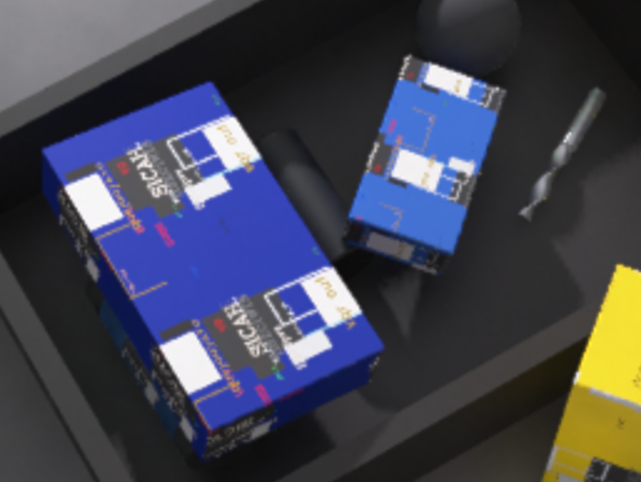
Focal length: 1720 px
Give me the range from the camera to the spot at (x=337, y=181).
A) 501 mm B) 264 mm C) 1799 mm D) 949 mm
D
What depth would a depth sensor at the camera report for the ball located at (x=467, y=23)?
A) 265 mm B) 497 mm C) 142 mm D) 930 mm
D
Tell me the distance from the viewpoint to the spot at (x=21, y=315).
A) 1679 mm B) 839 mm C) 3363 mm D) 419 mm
B
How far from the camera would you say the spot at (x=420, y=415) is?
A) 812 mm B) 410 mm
A
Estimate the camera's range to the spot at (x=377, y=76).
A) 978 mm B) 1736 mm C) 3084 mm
A
